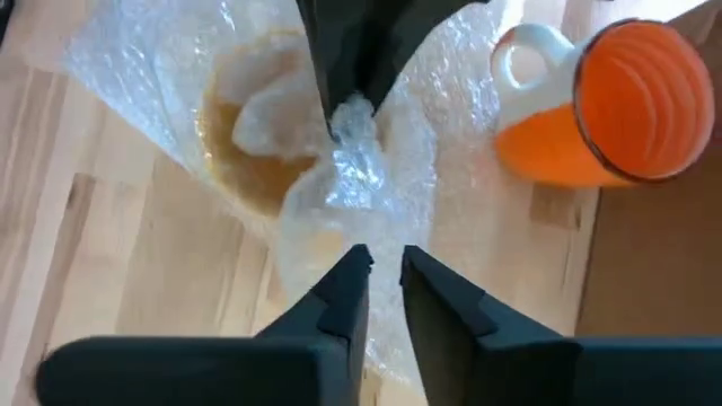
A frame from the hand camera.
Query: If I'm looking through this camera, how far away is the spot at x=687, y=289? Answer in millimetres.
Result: 214
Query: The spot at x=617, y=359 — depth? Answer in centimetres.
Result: 4
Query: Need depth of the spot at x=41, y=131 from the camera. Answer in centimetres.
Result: 21
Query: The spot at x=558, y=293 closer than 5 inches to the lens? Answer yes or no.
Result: no
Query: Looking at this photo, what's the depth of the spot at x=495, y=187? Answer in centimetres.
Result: 26
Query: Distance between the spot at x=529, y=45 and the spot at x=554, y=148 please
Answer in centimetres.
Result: 6
